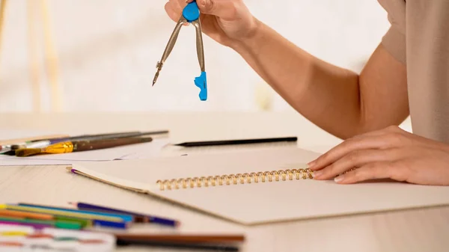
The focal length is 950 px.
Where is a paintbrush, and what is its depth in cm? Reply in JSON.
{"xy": [80, 146], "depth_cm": 135.4}
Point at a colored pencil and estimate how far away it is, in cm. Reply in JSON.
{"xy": [182, 238], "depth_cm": 82.0}
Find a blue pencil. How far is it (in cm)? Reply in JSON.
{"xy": [111, 214], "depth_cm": 88.0}
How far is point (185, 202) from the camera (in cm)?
96.3
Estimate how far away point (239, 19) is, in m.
1.444
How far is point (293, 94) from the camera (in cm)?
165.5
